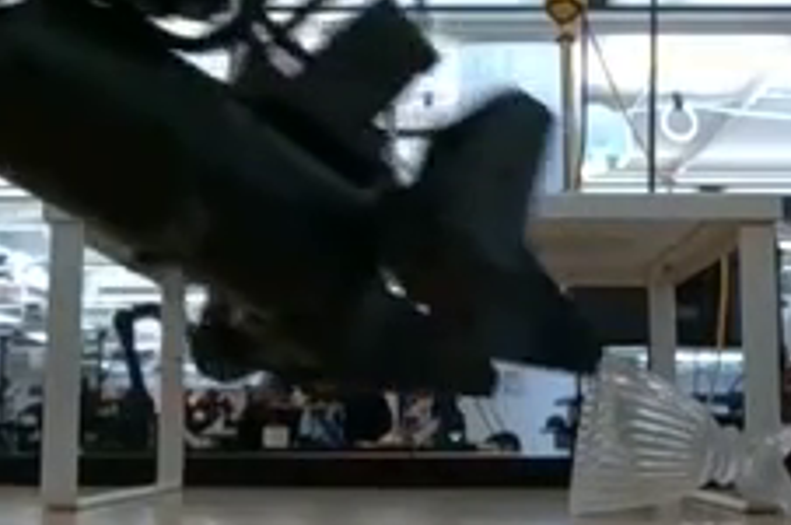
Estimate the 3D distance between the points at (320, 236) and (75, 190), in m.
0.070
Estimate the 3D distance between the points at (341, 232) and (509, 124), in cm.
6.9
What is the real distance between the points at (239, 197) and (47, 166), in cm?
5.3
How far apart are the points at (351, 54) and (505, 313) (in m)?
0.093
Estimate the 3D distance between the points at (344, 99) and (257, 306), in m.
0.068
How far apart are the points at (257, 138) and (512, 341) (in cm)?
9.6
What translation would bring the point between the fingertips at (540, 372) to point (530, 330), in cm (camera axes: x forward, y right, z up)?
-5.0, -0.9, 1.5
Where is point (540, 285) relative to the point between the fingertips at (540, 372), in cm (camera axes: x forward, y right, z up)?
-4.6, -0.5, 2.9
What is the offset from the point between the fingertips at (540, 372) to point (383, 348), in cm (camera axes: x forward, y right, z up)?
0.7, -5.5, 0.8
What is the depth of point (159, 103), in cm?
31.4
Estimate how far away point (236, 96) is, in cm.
33.1
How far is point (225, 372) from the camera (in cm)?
41.7
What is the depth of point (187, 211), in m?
0.318
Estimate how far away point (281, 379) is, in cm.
41.0
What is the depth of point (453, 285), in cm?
28.0
